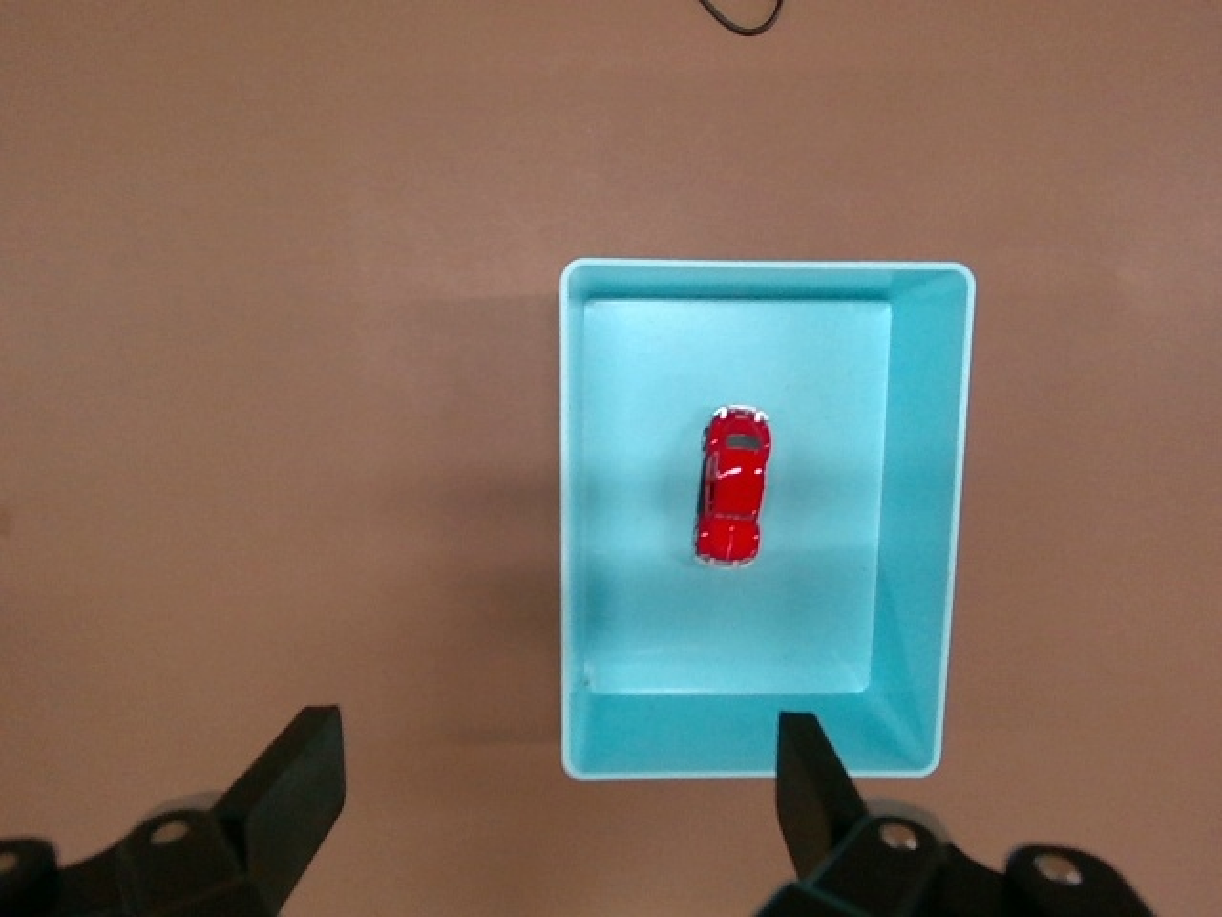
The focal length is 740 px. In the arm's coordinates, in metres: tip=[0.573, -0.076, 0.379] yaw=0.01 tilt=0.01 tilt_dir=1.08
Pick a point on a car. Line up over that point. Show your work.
Car: pixel (736, 434)
Going straight down, the gripper lands at: (592, 488)
Gap right in the image ≈ 0.101 m
Gap up in the image ≈ 0.040 m
Image right, in the arm's axes = (cos(yaw), sin(yaw)) = (cos(0.01), sin(0.01)) = (1.000, 0.010)
Image up, in the arm's axes = (-sin(yaw), cos(yaw)) = (-0.010, 1.000)
Move = gap right · image right + gap up · image up = 0.101 · (1.000, 0.010) + 0.040 · (-0.010, 1.000) = (0.101, 0.041) m
Target = tip + move = (0.573, -0.076) + (0.101, 0.041) = (0.674, -0.035) m
Length of the move = √(0.101² + 0.041²) = 0.109 m
Lined up to begin with (within 0.02 m)? 0.109 ≥ 0.02, so no
